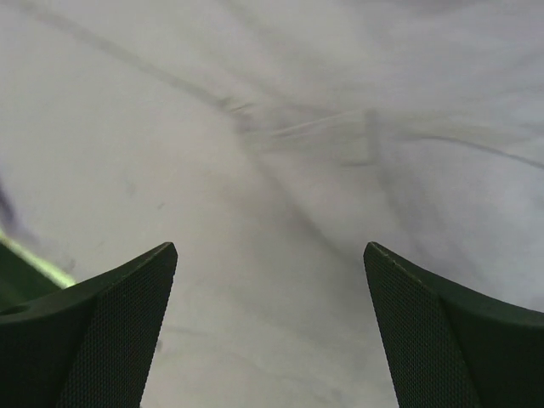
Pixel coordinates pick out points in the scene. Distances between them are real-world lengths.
how far apart the spot at pixel column 400, row 66 and the spot at pixel column 180, row 82 ~14.1cm
how far apart the spot at pixel column 167, row 101 and the spot at pixel column 366, row 252 ~17.2cm
how far apart the spot at pixel column 35, row 260 and the spot at pixel column 80, row 337 ~32.0cm
Where along the depth axis is the spot at pixel column 366, row 252, counting from the camera? ~14.9cm
